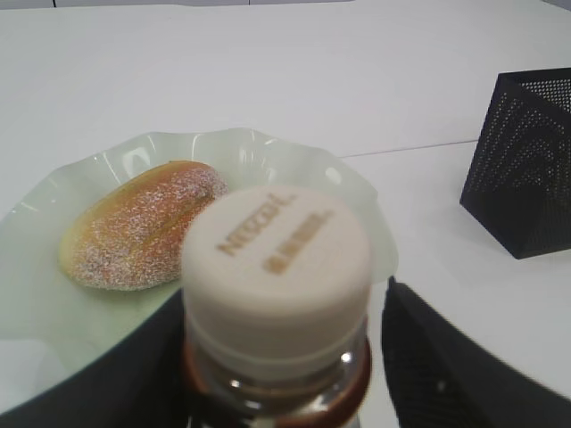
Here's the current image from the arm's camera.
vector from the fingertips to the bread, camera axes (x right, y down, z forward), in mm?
(-92, -8, 122)
